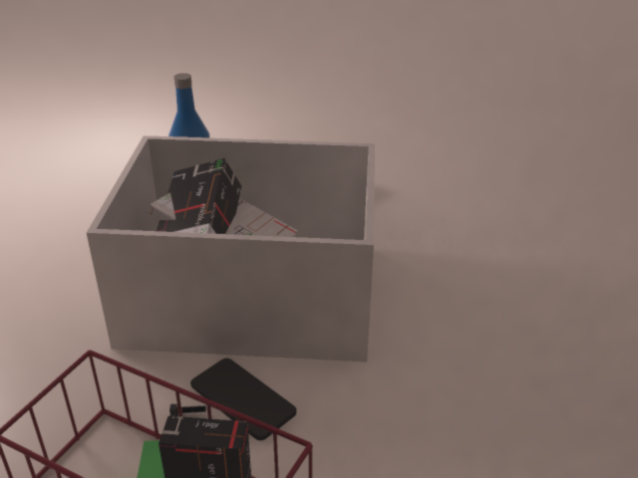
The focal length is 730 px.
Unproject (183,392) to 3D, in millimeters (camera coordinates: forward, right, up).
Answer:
(904, -168, -191)

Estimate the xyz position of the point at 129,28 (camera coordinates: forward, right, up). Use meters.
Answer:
(2.380, -0.620, 0.689)

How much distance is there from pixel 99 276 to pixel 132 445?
24.6 centimetres

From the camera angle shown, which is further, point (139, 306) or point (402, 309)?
point (402, 309)

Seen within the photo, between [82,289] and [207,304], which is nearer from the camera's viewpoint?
[207,304]

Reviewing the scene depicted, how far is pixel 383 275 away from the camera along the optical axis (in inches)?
51.13

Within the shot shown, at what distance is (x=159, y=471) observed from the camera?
0.887 m

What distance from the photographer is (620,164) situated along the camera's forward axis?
1.637m

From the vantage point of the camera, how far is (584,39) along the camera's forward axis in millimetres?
2313

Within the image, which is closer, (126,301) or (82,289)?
(126,301)

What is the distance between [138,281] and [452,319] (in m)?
0.508

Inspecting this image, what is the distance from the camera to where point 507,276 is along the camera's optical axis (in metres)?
1.298

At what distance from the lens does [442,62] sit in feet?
7.041

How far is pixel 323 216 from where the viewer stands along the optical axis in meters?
1.318

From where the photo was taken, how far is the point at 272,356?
44.31 inches

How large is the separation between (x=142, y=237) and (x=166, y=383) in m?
0.216

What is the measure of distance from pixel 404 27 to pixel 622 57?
68.2cm
